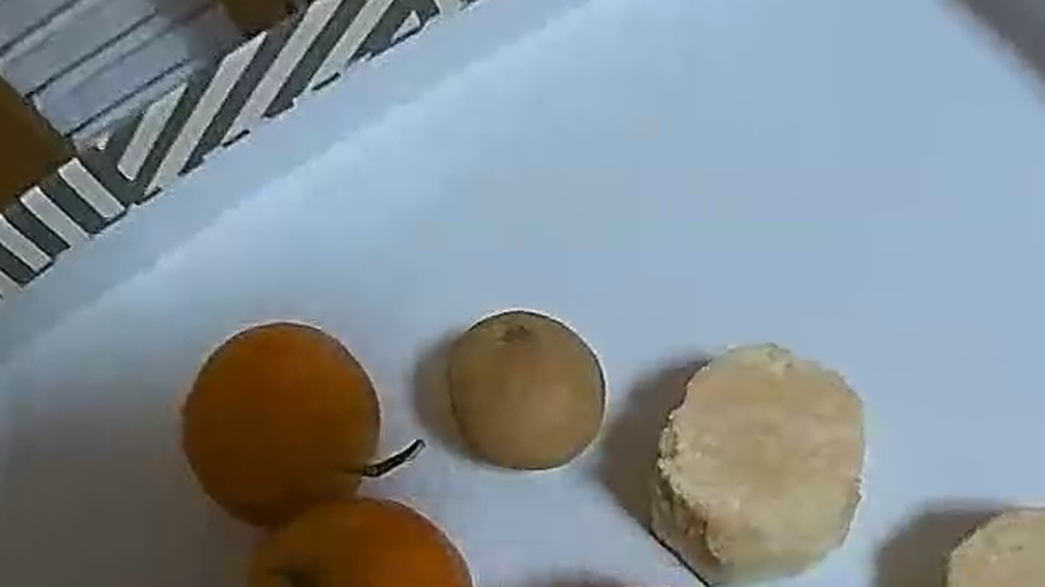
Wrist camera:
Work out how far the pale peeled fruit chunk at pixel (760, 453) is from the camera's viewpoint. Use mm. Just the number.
148

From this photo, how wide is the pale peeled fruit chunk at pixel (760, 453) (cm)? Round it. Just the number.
3

